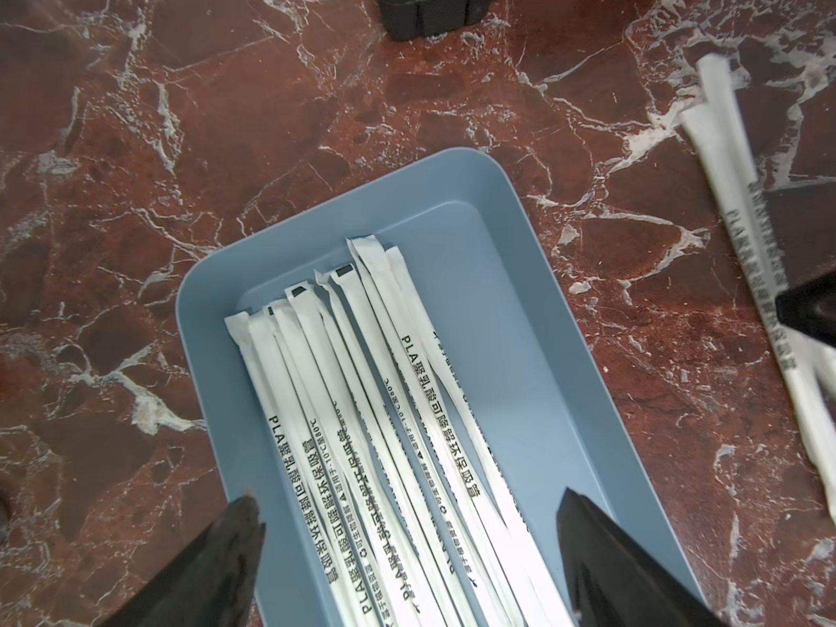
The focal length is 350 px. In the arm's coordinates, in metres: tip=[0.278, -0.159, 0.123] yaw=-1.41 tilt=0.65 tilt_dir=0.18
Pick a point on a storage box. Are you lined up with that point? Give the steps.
Storage box: at (533, 336)
Spot straight below the gripper: (412, 443)
Gap right in the image ≈ 0.072 m
Gap up in the image ≈ 0.056 m
Image right, in the arm's axes = (cos(yaw), sin(yaw)) = (cos(-1.41), sin(-1.41)) = (0.160, -0.987)
Image up, in the arm's axes = (-sin(yaw), cos(yaw)) = (0.987, 0.160)
Move = gap right × image right + gap up × image up = 0.072 × (0.160, -0.987) + 0.056 × (0.987, 0.160) = (0.067, -0.062) m
New position = tip + move = (0.278, -0.159) + (0.067, -0.062) = (0.345, -0.221) m
Distance to move = √(0.067² + (-0.062)²) = 0.091 m
Lined up (within 0.02 m)? 0.091 ≥ 0.02, so no
